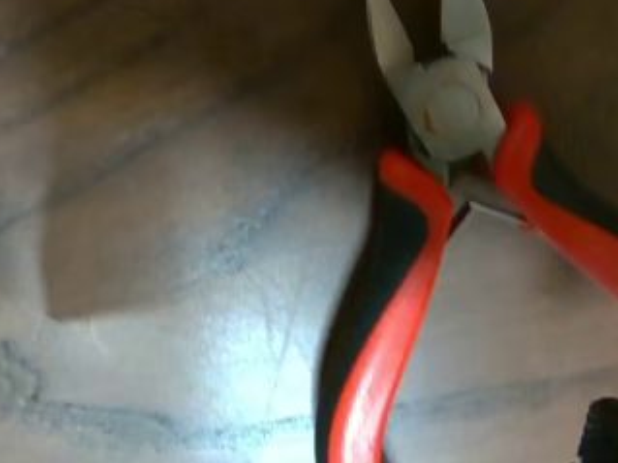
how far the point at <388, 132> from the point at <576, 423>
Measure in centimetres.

about 7.0 centimetres

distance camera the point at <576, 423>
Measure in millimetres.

about 126 millimetres

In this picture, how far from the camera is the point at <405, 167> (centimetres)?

about 9.6 centimetres

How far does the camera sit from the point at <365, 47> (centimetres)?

about 9.8 centimetres

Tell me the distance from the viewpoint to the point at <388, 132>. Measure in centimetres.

about 10.3 centimetres

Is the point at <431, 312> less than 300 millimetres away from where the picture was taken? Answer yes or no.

yes

